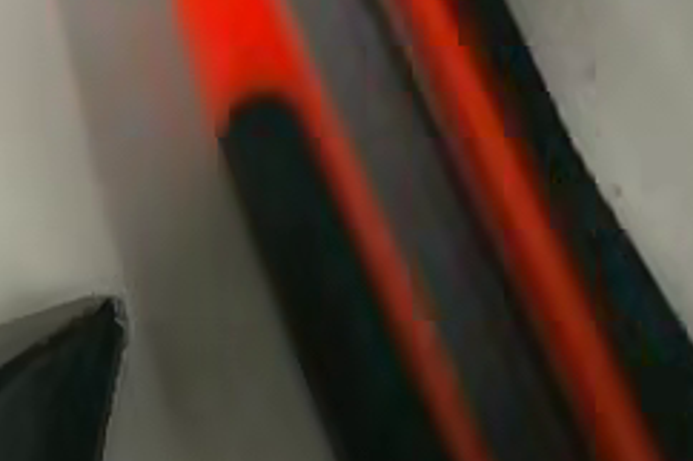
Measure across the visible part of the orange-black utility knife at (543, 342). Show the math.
Real size ≈ 2.9 cm
Endpoints: (326, 430), (661, 295)
Size in pixels = √((661 − 326)² + (430 − 295)²) = 361 px
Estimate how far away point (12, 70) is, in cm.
10.3
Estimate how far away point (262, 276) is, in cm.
10.5
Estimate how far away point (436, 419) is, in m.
0.089
